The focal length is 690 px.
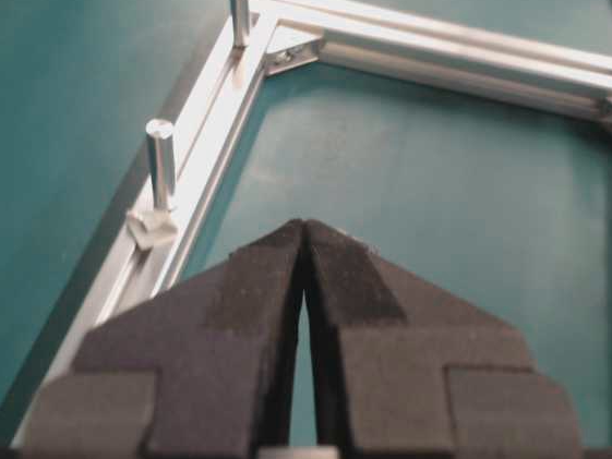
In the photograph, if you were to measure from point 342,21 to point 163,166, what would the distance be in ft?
0.648

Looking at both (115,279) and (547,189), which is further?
(547,189)

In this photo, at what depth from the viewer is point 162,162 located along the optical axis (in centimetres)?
31.6

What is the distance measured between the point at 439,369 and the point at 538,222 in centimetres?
35.1

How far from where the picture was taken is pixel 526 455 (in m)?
0.066

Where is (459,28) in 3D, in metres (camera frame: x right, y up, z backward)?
(0.102, 0.133, -0.460)

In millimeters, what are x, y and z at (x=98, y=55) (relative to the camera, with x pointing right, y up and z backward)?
(-139, 117, -458)

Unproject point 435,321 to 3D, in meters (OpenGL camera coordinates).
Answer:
(0.016, -0.011, -0.084)

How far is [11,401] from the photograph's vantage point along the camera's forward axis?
31.2 centimetres

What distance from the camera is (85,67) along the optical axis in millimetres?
450

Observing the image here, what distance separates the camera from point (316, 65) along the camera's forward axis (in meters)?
0.472

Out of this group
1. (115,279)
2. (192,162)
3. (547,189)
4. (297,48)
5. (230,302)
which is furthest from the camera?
(297,48)

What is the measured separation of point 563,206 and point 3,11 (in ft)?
1.299

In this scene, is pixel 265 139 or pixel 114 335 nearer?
pixel 114 335

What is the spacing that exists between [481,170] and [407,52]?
3.75 inches

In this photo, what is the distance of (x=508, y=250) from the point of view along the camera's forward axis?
39.0 cm

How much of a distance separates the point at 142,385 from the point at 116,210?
0.325 meters

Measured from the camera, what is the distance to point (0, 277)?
13.78 inches

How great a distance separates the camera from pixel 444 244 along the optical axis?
15.29 inches

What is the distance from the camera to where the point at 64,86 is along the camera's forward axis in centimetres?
43.7

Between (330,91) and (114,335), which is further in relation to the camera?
(330,91)

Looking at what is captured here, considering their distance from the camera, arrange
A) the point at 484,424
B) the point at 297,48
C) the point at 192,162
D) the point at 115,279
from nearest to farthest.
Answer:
the point at 484,424
the point at 115,279
the point at 192,162
the point at 297,48

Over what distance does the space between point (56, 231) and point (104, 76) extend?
4.96 inches
